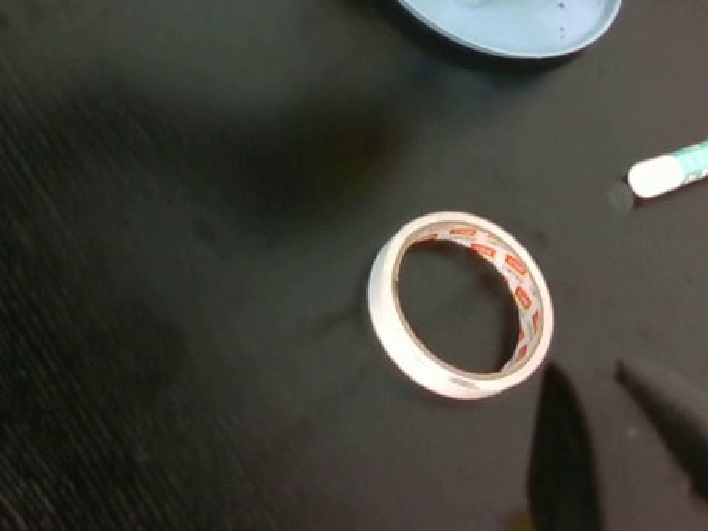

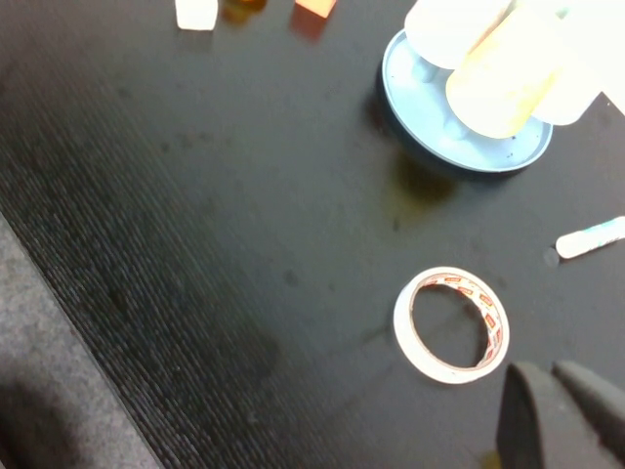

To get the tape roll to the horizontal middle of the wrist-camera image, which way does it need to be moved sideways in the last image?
left
